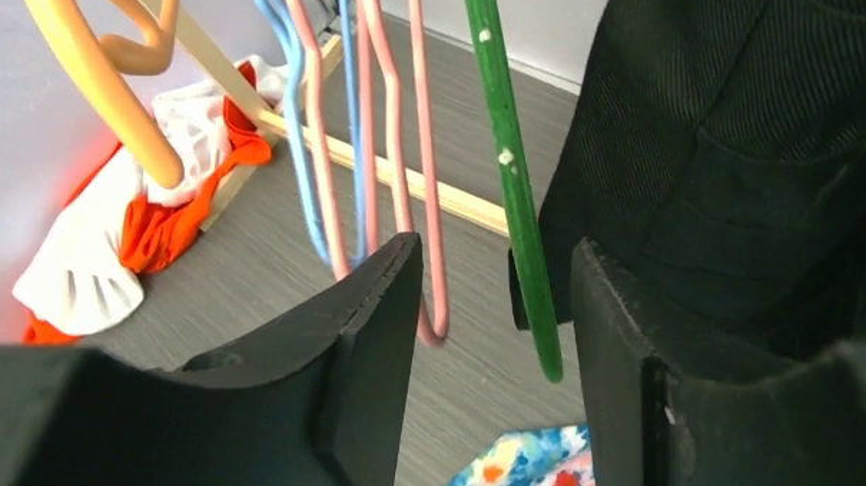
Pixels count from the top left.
Relative to my gripper, is the fabric @ <531, 472> on the left or the right?
=> Right
What advance is still needed to bring the fingertips level with the fabric @ <531, 472>? Use centimetres.
=> Approx. 4.3 centimeters
